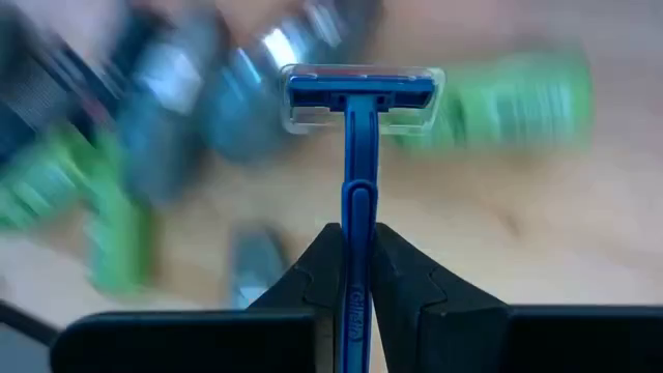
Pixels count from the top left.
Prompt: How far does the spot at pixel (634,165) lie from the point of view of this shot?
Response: About 15.7 centimetres.

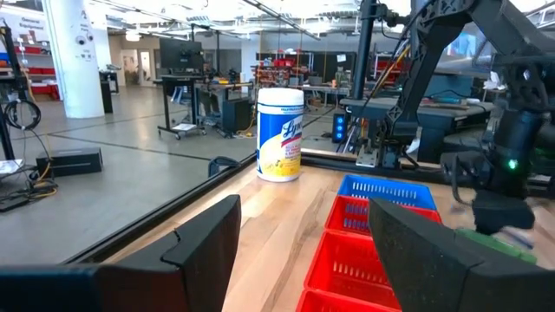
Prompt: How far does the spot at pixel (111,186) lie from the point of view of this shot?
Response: About 223.5 centimetres.

